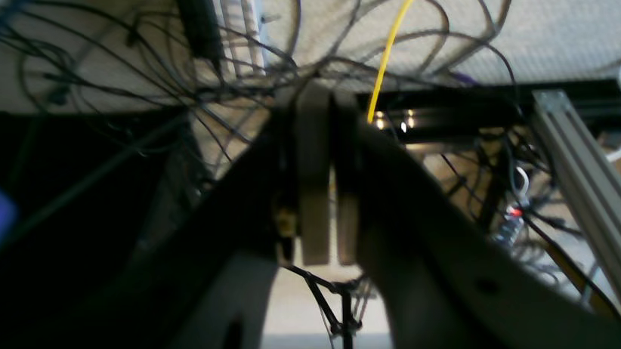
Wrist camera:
farther from lens, pixel (x=422, y=61) or pixel (x=492, y=141):
Pixel (x=492, y=141)
pixel (x=566, y=31) depth from viewpoint:
66.0 centimeters
pixel (x=585, y=27) depth value:
65.4 centimeters
pixel (x=355, y=28)-to-pixel (x=248, y=92) depth gap:
10.8 centimeters
distance from camera to pixel (x=465, y=164):
92.0 centimeters
dist pixel (x=465, y=164) to pixel (x=585, y=27):
36.3 centimeters
